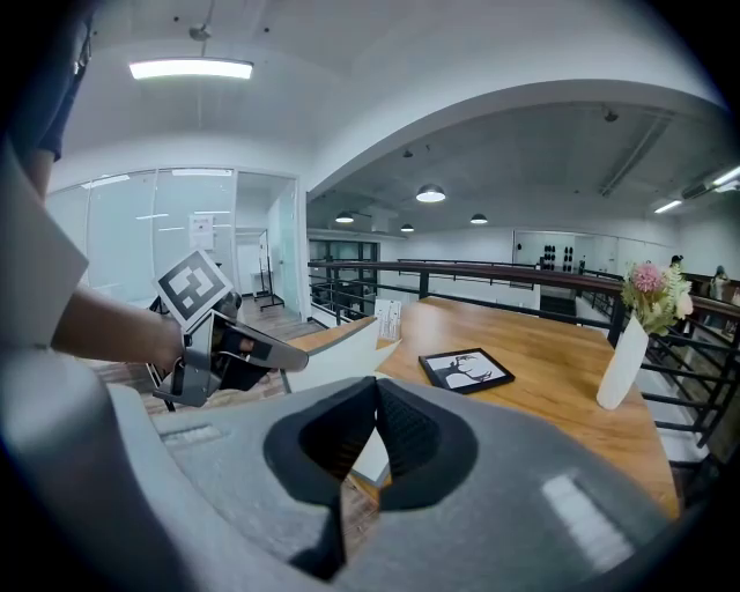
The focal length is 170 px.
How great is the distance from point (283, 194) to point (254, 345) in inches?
134.28

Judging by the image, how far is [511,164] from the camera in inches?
106.91

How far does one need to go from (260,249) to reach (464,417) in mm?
4670

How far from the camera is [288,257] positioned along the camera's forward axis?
2787mm

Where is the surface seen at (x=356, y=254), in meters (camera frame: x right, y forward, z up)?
(-0.623, 6.242, 1.311)

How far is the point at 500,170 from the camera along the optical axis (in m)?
3.02

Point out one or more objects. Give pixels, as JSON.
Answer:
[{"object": "raised cover", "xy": [345, 353]}]

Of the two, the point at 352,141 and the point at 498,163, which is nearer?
the point at 352,141

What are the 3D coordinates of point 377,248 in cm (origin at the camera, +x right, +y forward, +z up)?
(13.8, 644.3, 161.7)

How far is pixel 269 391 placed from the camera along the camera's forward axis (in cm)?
122.3

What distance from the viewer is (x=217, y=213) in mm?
1750

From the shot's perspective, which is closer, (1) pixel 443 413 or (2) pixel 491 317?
(1) pixel 443 413

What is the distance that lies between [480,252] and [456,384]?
6202mm

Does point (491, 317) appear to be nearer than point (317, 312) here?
Yes

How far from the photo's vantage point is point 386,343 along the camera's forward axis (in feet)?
1.81

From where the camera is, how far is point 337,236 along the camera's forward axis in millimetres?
5516

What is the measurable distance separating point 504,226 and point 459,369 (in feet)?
20.22

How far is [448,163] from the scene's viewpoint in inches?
125.31
